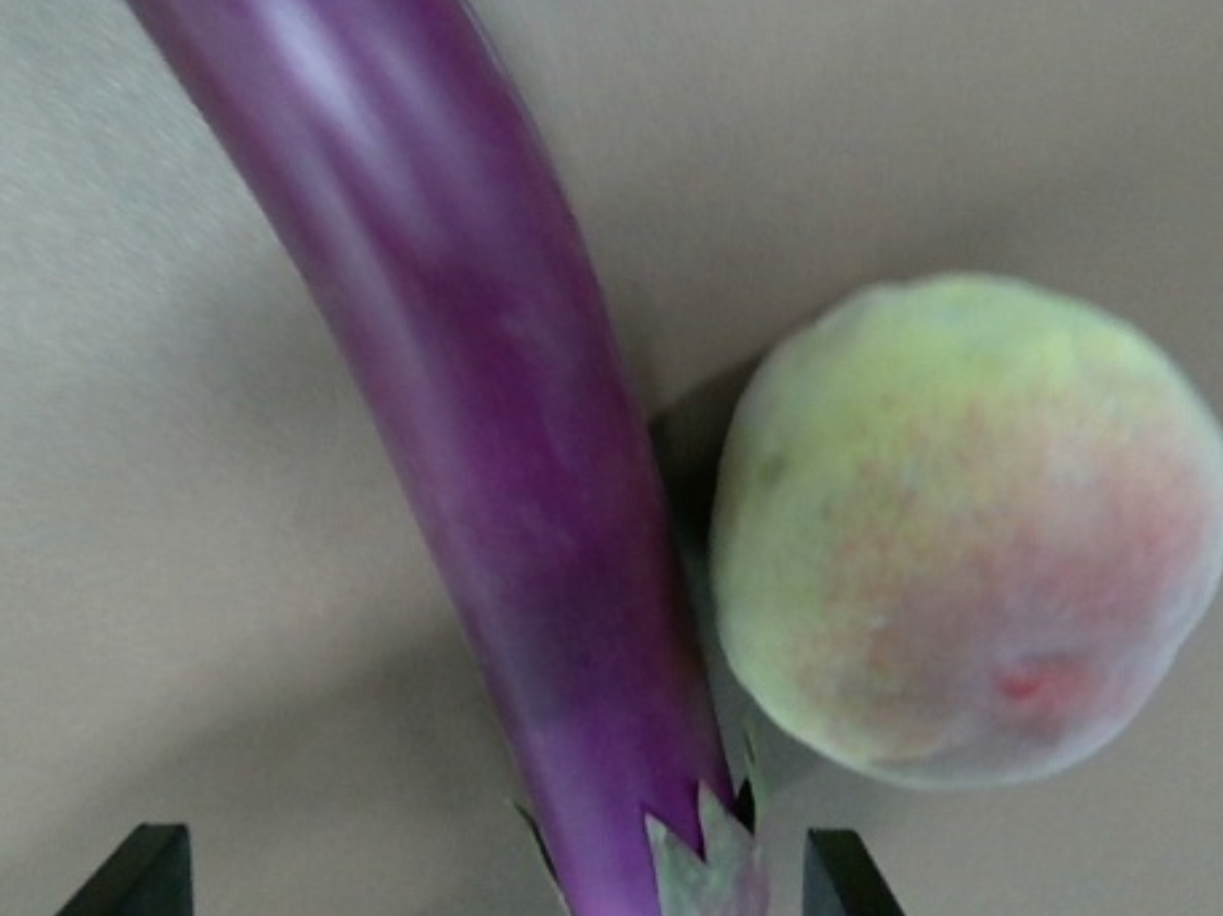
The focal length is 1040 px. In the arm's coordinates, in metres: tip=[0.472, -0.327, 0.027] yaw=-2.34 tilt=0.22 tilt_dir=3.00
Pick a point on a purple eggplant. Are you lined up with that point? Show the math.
Purple eggplant: pixel (322, 38)
Where the gripper would land: (485, 738)
Error right in the picture ≈ -0.019 m
Error up in the picture ≈ 0.121 m
Picture right, in the arm's axes = (cos(yaw), sin(yaw)) = (cos(-2.34), sin(-2.34)) = (-0.696, -0.718)
Picture up, in the arm's axes = (-sin(yaw), cos(yaw)) = (0.718, -0.696)
Move = error right × picture right + error up × picture up = -0.019 × (-0.696, -0.718) + 0.121 × (0.718, -0.696) = (0.100, -0.071) m
Target = tip + move = (0.472, -0.327) + (0.100, -0.071) = (0.572, -0.398) m
Distance to move = √(0.100² + (-0.071)²) = 0.123 m
Lined up (within 0.02 m)? 0.123 ≥ 0.02, so no
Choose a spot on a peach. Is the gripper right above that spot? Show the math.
Peach: pixel (975, 515)
Where the gripper would land: (485, 738)
Error right in the picture ≈ 0.062 m
Error up in the picture ≈ 0.059 m
Picture right, in the arm's axes = (cos(yaw), sin(yaw)) = (cos(-2.34), sin(-2.34)) = (-0.696, -0.718)
Picture up, in the arm's axes = (-sin(yaw), cos(yaw)) = (0.718, -0.696)
Move = error right × picture right + error up × picture up = 0.062 × (-0.696, -0.718) + 0.059 × (0.718, -0.696) = (-0.001, -0.086) m
Target = tip + move = (0.472, -0.327) + (-0.001, -0.086) = (0.471, -0.413) m
Distance to move = √((-0.001)² + (-0.086)²) = 0.086 m
Lined up (within 0.02 m)? 0.086 ≥ 0.02, so no
